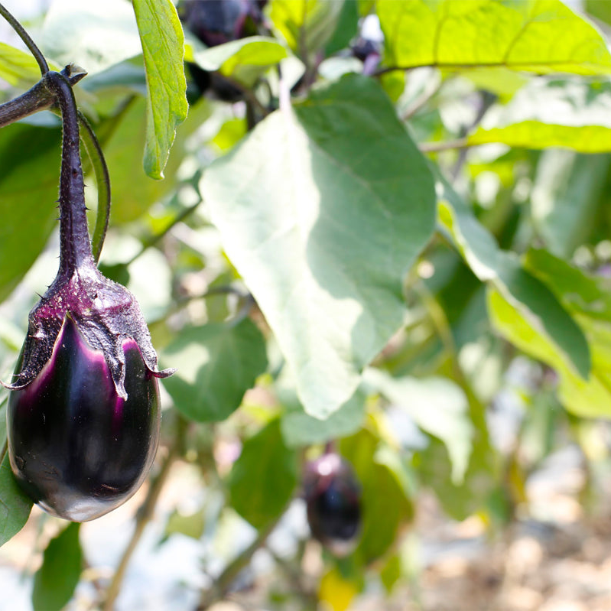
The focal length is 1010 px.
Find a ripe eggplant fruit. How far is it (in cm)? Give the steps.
Location: (82, 371)
Edges: (67, 67), (86, 517)
Size in the image = √((86 − 67)² + (517 − 67)²) = 450 px
Actual size ≈ 18.0 cm
Depth = focal length × actual size / size in the image = 1010 × 18.0 / 450 = 40.4 cm
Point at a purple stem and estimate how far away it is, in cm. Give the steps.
Location: (69, 186)
Edges: (61, 74), (73, 273)
Size in the image = √((73 − 61)² + (273 − 74)²) = 199 px
Actual size ≈ 7.9 cm
Depth = focal length × actual size / size in the image = 1010 × 7.9 / 199 = 40.1 cm
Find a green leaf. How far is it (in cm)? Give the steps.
Location: (326, 229)
Edges: (326, 89), (326, 414)
Size in the image = 414 − 89 = 325 px
Actual size ≈ 16.9 cm
Depth = focal length × actual size / size in the image = 1010 × 16.9 / 325 = 52.5 cm
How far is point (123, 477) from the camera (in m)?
0.412
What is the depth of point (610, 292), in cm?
66.0
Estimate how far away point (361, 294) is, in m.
0.503
